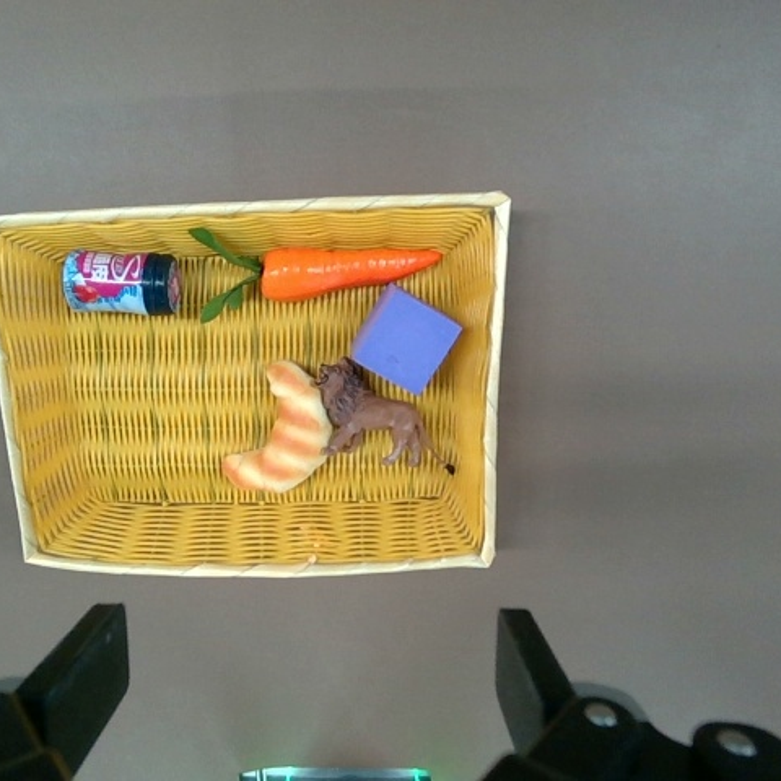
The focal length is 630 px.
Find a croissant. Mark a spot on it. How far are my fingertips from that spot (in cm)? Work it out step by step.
Where the fingertips would meet: pixel (318, 622), depth ≈ 16.4 cm
Croissant: pixel (275, 467), depth ≈ 52.2 cm
Forward = object depth - fingertip depth = 52.2 - 16.4 = 35.8 cm
Right of the fingertips ≈ -5.9 cm
Down from the fingertips ≈ 0.2 cm
Distance = √(forward² + right² + down²) = √(35.8² + (-5.9)² + 0.2²) = 36.3 cm
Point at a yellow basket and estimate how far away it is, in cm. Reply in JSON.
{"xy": [126, 407], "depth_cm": 54.5}
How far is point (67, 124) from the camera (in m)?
0.497
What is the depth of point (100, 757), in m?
0.635
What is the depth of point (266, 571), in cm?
51.3
